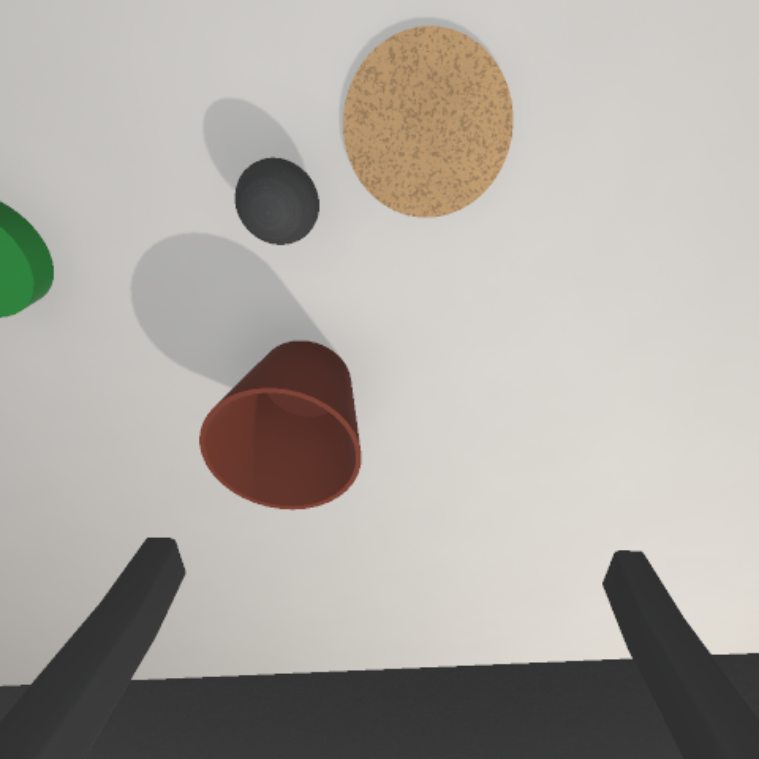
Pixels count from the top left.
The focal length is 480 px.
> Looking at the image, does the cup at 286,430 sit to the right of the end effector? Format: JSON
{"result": false}
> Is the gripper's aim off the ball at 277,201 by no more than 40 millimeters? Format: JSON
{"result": false}
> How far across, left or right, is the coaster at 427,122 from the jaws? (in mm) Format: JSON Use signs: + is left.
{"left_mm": -12}
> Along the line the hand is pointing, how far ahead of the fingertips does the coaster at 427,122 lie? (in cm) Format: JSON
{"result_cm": 20.0}
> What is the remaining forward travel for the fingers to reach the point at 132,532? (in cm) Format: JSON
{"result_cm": 21.3}
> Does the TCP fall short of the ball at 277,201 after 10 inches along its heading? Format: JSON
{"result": false}
